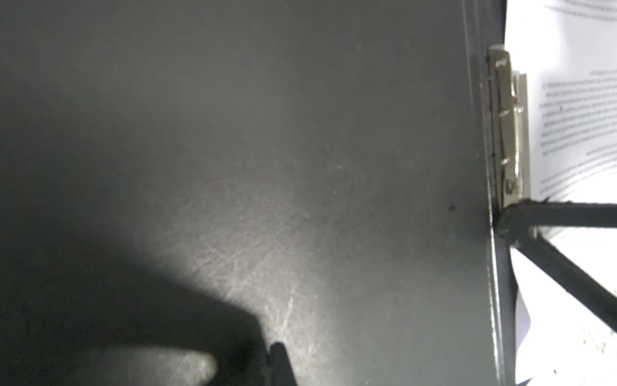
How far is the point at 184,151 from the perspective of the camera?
7.2cm

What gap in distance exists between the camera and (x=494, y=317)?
0.17 m

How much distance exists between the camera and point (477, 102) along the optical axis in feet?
0.50

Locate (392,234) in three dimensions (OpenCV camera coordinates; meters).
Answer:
(0.030, 0.014, 0.120)

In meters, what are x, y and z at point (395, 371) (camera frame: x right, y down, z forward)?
(0.032, 0.063, 0.127)

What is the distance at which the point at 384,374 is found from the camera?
0.404 ft

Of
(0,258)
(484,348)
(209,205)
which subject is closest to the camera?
(0,258)

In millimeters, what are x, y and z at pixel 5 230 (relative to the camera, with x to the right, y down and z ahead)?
(-58, 7, 53)

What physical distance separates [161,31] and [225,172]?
3.4cm

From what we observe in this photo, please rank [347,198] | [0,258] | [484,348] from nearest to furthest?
[0,258]
[347,198]
[484,348]

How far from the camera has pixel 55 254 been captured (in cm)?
5.8

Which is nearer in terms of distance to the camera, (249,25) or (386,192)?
(249,25)

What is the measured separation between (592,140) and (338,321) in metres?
0.25

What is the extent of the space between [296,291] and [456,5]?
0.13 metres

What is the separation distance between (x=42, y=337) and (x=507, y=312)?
0.675ft

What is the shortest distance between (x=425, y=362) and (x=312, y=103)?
0.11 meters

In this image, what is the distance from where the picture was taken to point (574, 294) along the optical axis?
16.3 cm

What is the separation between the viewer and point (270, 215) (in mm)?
88

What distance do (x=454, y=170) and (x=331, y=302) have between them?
0.08 m

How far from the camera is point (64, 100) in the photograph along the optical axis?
5.7 centimetres

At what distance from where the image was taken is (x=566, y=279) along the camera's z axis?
0.17 metres

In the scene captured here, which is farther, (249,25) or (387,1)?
(387,1)

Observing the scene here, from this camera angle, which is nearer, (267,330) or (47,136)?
(47,136)
